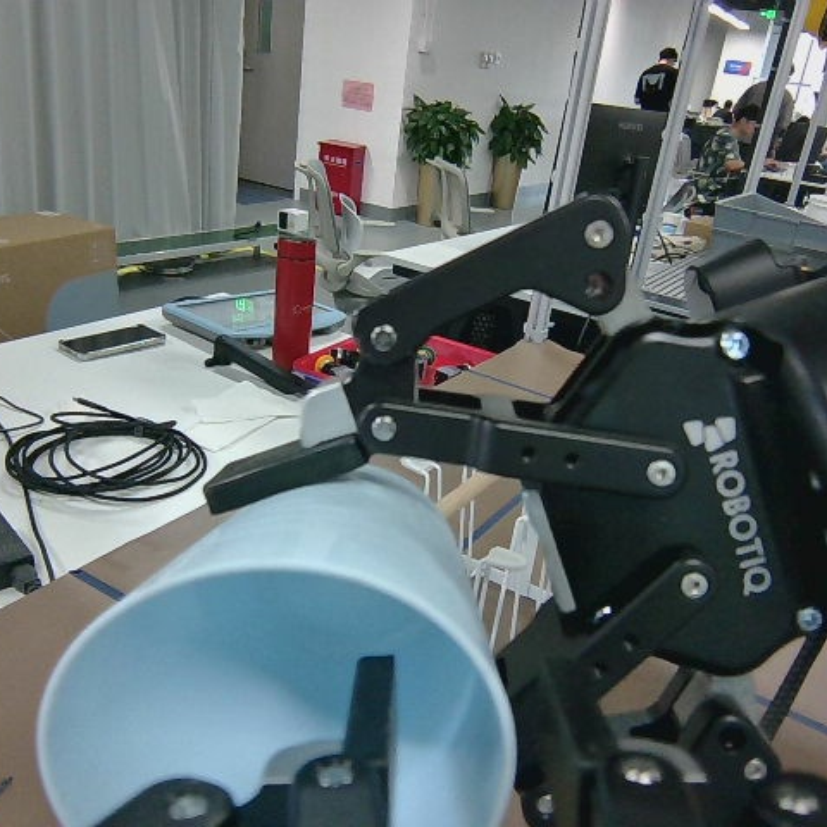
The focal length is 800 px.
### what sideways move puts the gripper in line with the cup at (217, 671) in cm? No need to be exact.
Roughly 6 centimeters to the left for the cup at (217, 671).

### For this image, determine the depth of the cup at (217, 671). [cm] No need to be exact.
Somewhere near 20 centimeters.

